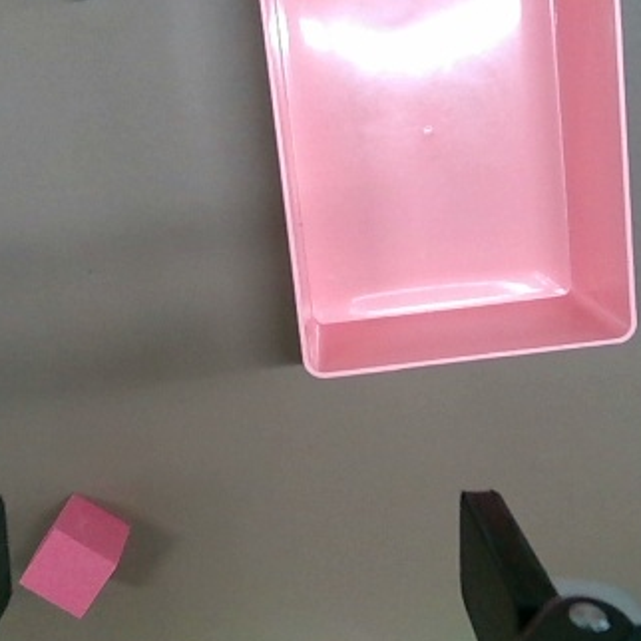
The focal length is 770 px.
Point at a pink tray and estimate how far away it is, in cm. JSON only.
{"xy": [442, 32], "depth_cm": 61.5}
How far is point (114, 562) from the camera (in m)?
0.63
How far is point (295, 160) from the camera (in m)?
0.63
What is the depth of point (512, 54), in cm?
61.6
